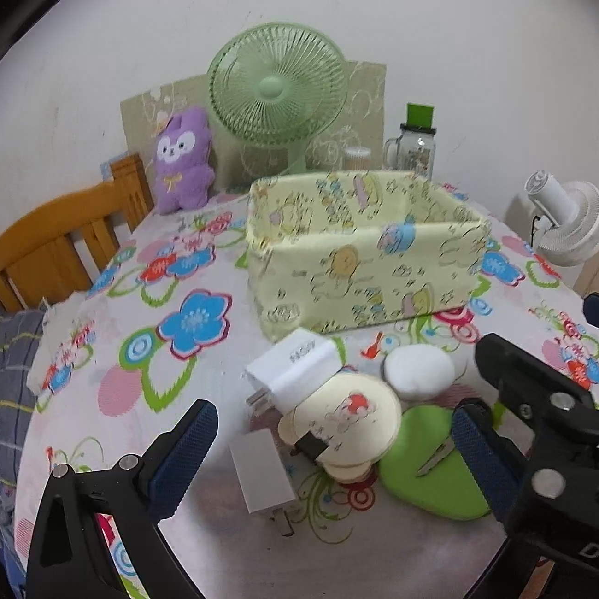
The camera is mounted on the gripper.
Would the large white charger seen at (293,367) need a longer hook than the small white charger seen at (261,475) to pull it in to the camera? yes
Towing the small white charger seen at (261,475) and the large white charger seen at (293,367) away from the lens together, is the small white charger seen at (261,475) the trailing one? yes
